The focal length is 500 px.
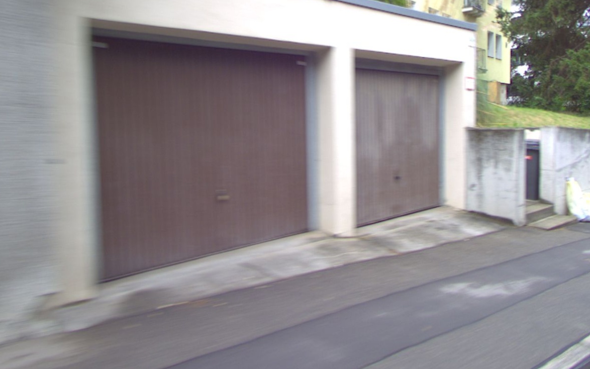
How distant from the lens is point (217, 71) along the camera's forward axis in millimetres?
5115

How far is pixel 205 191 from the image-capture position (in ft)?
16.9

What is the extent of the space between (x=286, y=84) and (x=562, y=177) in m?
5.79

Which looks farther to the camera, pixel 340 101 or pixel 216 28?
pixel 340 101

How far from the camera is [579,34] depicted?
2231 cm

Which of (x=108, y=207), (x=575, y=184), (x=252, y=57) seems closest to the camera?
(x=108, y=207)

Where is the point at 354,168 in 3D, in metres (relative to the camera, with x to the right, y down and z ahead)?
(0.81, -0.22, 6.81)

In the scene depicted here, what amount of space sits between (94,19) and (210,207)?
2.11 metres

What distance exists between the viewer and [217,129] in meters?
5.15

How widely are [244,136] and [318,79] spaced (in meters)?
1.36

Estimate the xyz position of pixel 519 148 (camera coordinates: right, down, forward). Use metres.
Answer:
(3.48, -0.55, 7.81)

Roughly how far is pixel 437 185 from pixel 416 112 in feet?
4.25

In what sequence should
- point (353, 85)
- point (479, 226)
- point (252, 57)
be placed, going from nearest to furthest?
point (252, 57)
point (353, 85)
point (479, 226)

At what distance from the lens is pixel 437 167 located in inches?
328

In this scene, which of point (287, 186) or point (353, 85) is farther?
point (353, 85)

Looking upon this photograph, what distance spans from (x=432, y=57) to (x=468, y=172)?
195 centimetres

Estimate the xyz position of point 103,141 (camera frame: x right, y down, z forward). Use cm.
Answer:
(-170, -37, 435)

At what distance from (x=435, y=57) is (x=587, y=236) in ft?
11.0

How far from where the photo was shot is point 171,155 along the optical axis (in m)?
4.81

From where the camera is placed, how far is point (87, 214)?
4.29m

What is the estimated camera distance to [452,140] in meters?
8.40

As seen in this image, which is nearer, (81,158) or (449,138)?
(81,158)

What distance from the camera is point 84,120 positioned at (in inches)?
166
